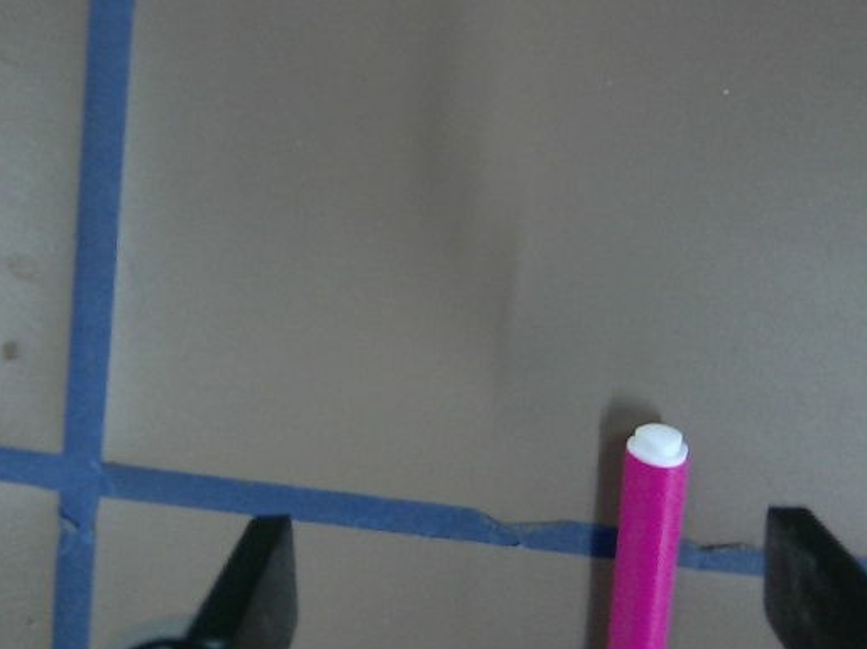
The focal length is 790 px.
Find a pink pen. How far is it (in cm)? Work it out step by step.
Pixel: (656, 458)
Endpoints: (619, 536), (677, 543)
Apparent span = sqrt((677 - 619)^2 + (543 - 536)^2) = 58 px
Real span ≈ 1.5 cm
Depth = focal length * real span / apparent span = 790 * 1.5 / 58 = 20.4 cm
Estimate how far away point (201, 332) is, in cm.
19.6
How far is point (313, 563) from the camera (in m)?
0.211
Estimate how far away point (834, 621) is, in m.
0.115
